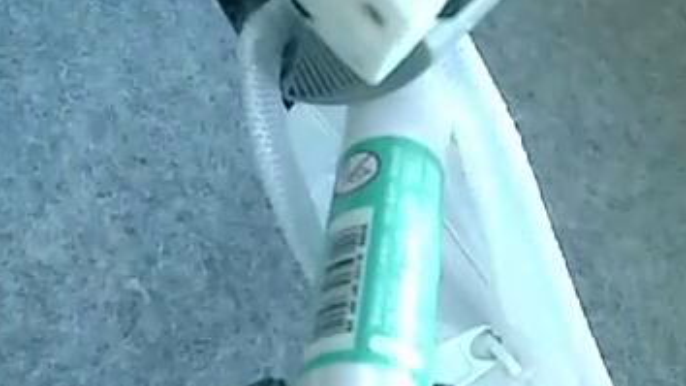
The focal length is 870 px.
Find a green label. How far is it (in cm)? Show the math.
Position in the image: (376, 313)
Opposite edges: (326, 248), (439, 268)
Apparent span = √((439 - 326)² + (268 - 248)²) = 115 px
Actual span ≈ 1.9 cm
Distance from the camera = focal length · actual span / apparent span = 870 · 1.9 / 115 = 14.4 cm
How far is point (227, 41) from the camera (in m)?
0.369
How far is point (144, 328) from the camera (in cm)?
29.4
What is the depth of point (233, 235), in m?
0.325
